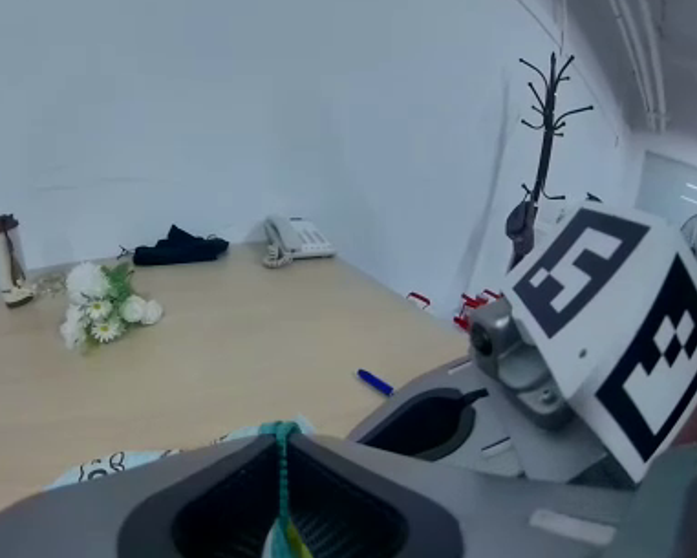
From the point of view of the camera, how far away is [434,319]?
532 mm

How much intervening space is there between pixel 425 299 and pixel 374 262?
29.1cm

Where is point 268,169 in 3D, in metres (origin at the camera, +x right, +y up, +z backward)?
(-0.233, 0.339, -0.790)

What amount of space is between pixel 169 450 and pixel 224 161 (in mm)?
745

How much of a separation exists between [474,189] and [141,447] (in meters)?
1.586

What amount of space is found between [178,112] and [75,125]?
27.4cm

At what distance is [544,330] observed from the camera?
10.3 centimetres

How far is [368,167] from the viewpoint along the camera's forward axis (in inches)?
39.03

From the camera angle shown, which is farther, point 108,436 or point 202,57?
point 202,57

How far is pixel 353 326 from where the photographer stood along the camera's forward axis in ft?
1.519

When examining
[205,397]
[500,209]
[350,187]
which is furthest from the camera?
[500,209]

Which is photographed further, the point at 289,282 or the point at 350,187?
the point at 350,187

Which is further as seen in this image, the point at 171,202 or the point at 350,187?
the point at 350,187

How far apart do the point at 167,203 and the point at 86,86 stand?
0.390 metres

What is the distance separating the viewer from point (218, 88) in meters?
0.627

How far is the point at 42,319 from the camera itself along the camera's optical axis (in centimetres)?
30.6

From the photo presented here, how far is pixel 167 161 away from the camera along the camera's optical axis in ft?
2.028

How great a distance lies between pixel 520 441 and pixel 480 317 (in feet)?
0.191

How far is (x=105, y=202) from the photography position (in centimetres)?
55.0

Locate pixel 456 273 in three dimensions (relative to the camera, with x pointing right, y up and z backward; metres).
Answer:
(0.594, 0.035, -1.526)

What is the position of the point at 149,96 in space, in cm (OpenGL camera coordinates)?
(-48.3, 49.5, -53.0)

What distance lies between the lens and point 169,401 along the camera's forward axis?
24.5cm

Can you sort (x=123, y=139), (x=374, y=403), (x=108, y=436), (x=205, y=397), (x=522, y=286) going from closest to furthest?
(x=522, y=286), (x=108, y=436), (x=205, y=397), (x=374, y=403), (x=123, y=139)
